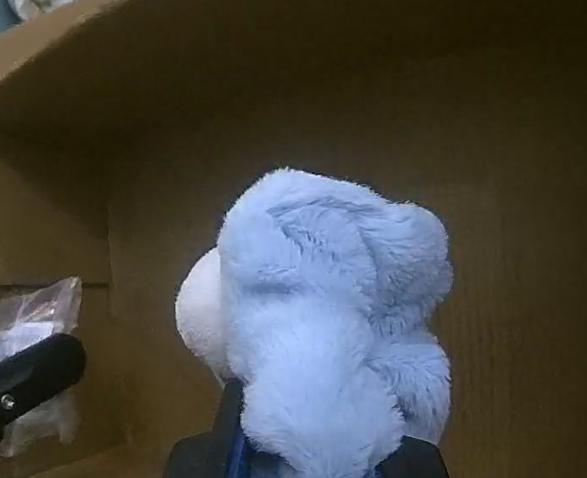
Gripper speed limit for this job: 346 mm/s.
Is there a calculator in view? No, there is no calculator in view.
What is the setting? The view is into a brown cardboard box.
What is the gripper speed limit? The gripper speed limit is 346 mm/s.
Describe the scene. A fluffy light blue plush toy with a pale rounded part is between the dark jaws of a gripper. Behind it is the inside of a brown cardboard box. At the left are a clear plastic packet and a black rod-like object.
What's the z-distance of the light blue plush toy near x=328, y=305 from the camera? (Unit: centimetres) 10.9 cm
